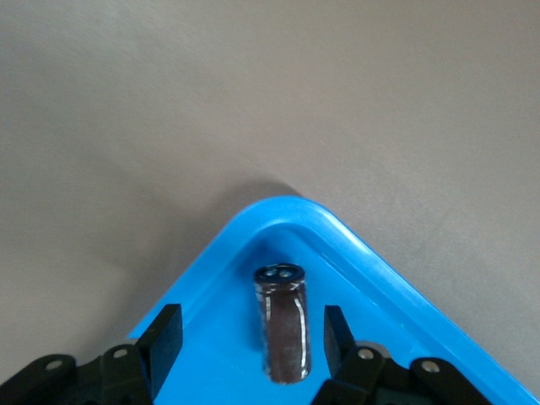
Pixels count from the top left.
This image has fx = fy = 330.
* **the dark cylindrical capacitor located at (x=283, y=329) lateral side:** right
